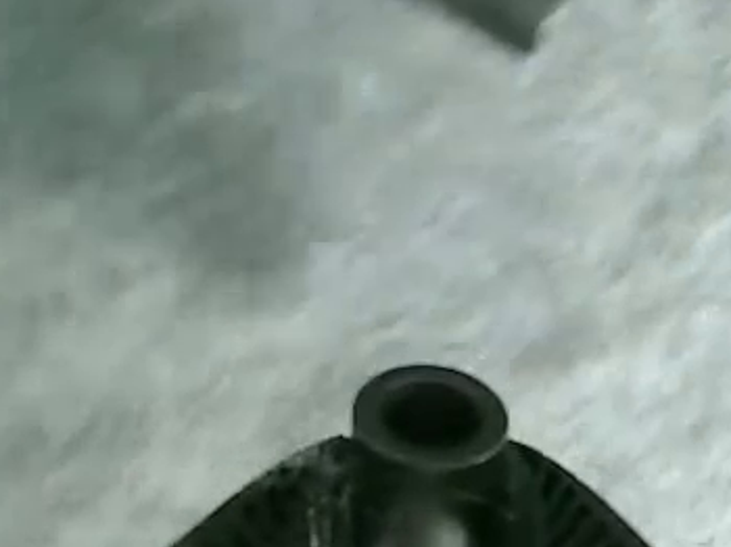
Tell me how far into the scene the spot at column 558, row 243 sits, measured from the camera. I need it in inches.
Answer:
6.2
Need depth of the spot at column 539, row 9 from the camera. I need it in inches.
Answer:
5.1
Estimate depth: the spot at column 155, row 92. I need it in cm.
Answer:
15.7
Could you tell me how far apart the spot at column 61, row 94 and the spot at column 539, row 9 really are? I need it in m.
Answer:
0.079
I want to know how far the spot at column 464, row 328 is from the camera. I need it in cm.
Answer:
16.7
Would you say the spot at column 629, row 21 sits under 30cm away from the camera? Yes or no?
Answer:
yes
